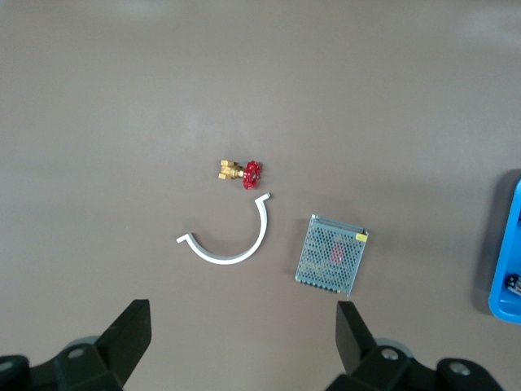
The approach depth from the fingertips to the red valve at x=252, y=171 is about 0.399 m.
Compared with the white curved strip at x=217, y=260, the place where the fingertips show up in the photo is lower.
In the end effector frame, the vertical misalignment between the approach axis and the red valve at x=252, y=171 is 0.076 m up.
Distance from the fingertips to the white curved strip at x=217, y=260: 0.450 m.
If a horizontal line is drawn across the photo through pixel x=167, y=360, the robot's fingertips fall above it.
